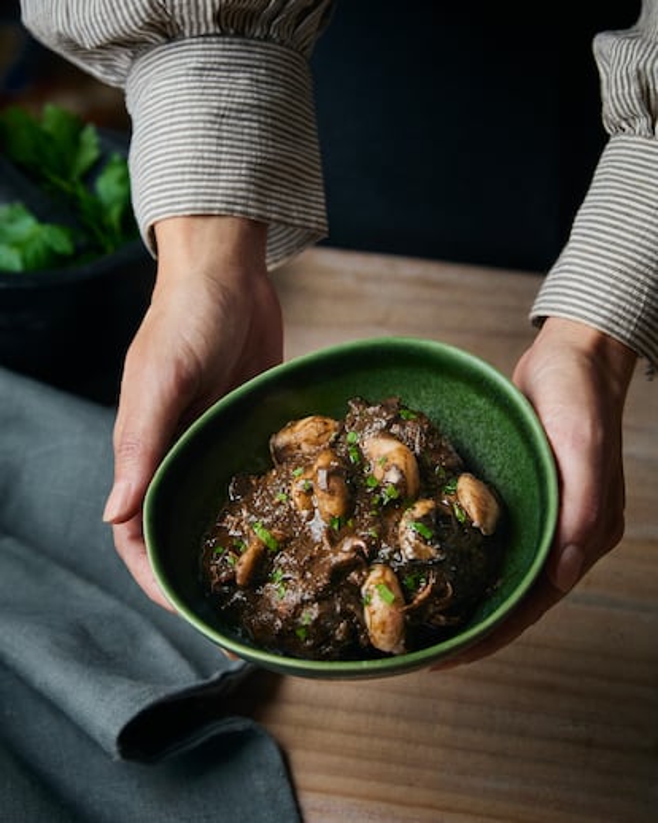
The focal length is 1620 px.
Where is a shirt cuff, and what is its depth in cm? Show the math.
Location: (226, 139)
Opposite edges: (148, 51), (320, 239)
Size in the image = sqrt((320 - 148)^2 + (239 - 51)^2) = 255 px
Actual size ≈ 12.9 cm
Depth = focal length * actual size / size in the image = 1620 * 12.9 / 255 = 82.0 cm
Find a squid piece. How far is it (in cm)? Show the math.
Location: (385, 609)
Opposite edges: (379, 563), (391, 653)
Size in the image = sqrt((391 - 379)^2 + (653 - 563)^2) = 91 px
Actual size ≈ 3.7 cm
Depth = focal length * actual size / size in the image = 1620 * 3.7 / 91 = 65.9 cm
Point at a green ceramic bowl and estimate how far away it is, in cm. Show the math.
Location: (329, 391)
Opposite edges: (145, 512), (545, 439)
Size in the image = sqrt((545 - 145)^2 + (512 - 439)^2) = 407 px
Actual size ≈ 18.3 cm
Depth = focal length * actual size / size in the image = 1620 * 18.3 / 407 = 72.8 cm
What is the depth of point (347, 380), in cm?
74.9
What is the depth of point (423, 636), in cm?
67.7
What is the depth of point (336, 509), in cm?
68.3
